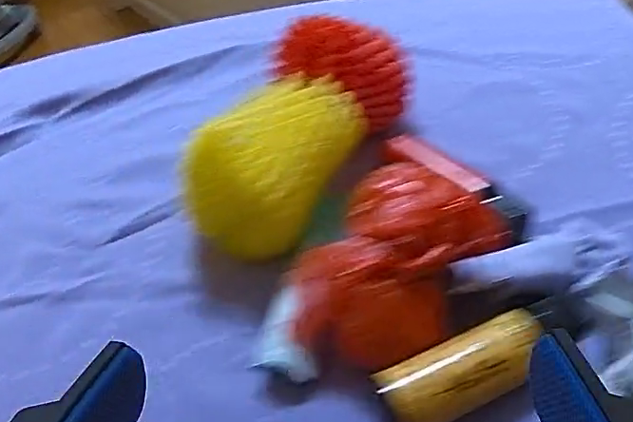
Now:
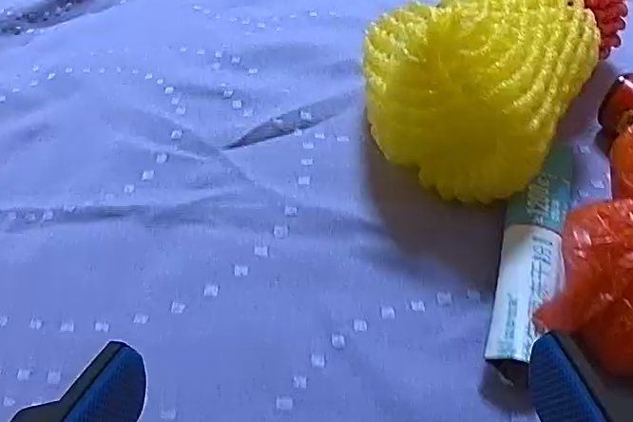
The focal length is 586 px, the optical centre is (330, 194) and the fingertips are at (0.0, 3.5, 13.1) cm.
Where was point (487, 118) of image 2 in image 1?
[243, 198]
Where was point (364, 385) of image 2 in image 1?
[181, 396]
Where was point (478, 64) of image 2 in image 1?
[228, 162]
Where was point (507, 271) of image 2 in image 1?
[276, 306]
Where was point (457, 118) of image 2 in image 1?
[228, 202]
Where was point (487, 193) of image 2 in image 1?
[264, 251]
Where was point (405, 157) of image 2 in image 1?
[211, 234]
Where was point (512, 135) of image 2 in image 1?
[260, 208]
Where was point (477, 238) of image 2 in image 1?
[264, 284]
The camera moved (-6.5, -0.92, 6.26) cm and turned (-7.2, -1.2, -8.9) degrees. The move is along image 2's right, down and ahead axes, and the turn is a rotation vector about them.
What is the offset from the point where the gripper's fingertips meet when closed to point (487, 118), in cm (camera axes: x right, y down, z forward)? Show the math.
Match in image 1: (243, 198)
Lens distortion: small
Without the rotation = (243, 198) rotated by (7.2, 1.2, 8.9) degrees = (261, 112)
Parallax in x = 261 − 487 = -226 px
Pixels from centre = 261 − 330 = -69 px
Depth = (focal length × move right − pixels from centre × move ahead) ÷ parallax = (586 × (-6.5) − (-69) × 6.26) ÷ (-226) = (-3809 − (-431.94)) ÷ (-226) = -3377.06 ÷ (-226) = 14.9 cm
Right of the camera = (x − centre x) × depth ÷ focal length = (487 − 330) × 14.9 ÷ 586 = 4.0 cm
Down from the camera = (y − centre y) × depth ÷ focal length = (118 − 194) × 14.9 ÷ 586 = -1.9 cm
From the fingertips = (right, down, depth) − fingertips = (4.0, -1.9, 14.9) − (0.0, 3.5, 13.1) = (4.0, -5.4, 1.8) cm
Between the fingers? no
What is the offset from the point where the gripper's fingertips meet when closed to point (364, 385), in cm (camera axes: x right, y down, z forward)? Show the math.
Match in image 1: (181, 396)
Lens distortion: too large to triangulate
Depth by eye ≈ 13.7 cm
Right of the camera ≈ 0.8 cm
Down from the camera ≈ 4.7 cm
From the fingertips = (right, down, depth) − fingertips = (0.8, 4.7, 13.7) − (0.0, 3.5, 13.1) = (0.8, 1.2, 0.6) cm
Between the fingers? maybe
